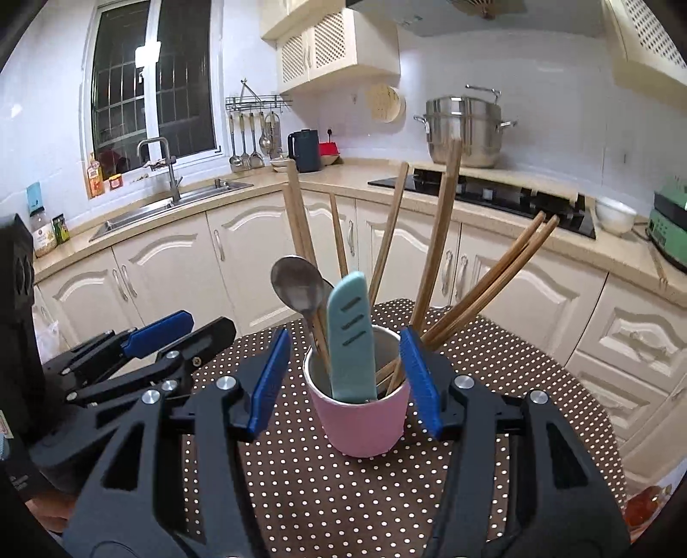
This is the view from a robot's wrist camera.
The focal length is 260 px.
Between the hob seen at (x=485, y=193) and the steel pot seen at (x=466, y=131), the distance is 24.9cm.
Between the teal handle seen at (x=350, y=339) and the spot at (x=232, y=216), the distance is 104.8cm.
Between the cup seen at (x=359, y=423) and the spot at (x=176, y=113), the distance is 179.5cm.
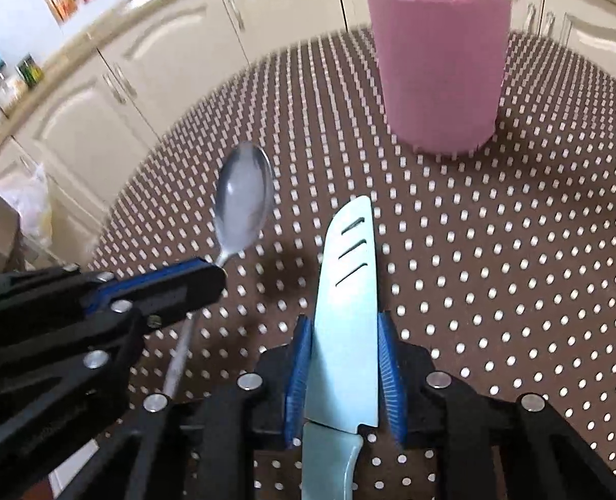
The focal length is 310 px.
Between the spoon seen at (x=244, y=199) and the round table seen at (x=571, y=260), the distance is 17.5cm.
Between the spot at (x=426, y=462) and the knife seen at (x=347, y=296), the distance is 8.7cm.
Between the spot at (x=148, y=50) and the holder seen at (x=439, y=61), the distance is 102.1cm.
